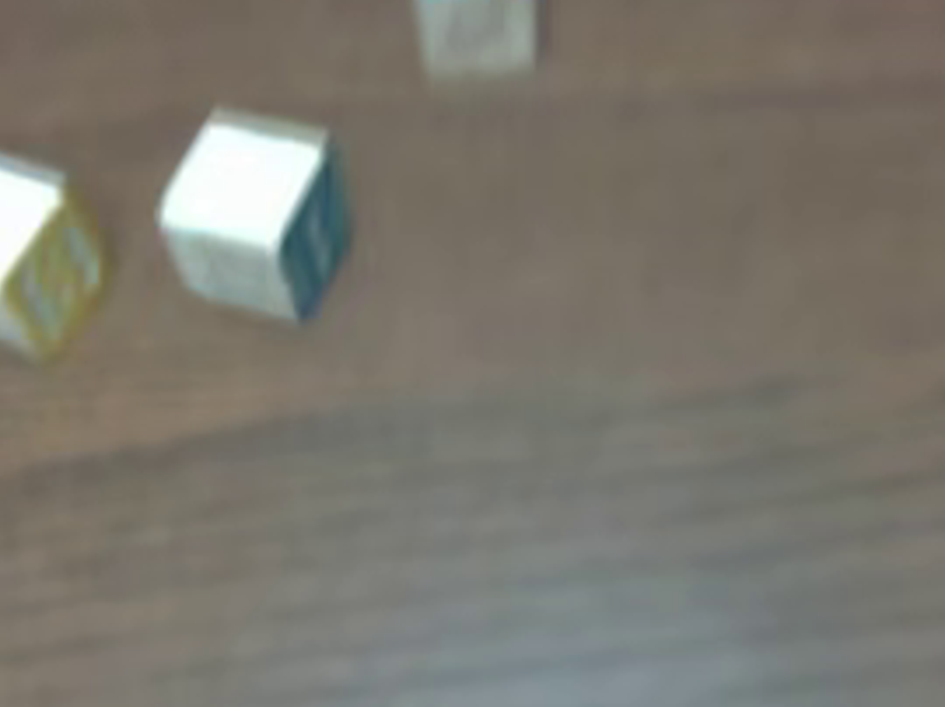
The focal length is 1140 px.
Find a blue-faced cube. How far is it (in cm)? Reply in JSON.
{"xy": [260, 201], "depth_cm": 25.6}
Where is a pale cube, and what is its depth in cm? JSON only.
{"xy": [460, 50], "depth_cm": 30.0}
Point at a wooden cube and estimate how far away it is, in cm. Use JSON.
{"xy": [1, 257], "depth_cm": 25.6}
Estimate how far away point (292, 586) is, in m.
0.246
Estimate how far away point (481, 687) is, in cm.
23.2
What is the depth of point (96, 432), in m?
0.268
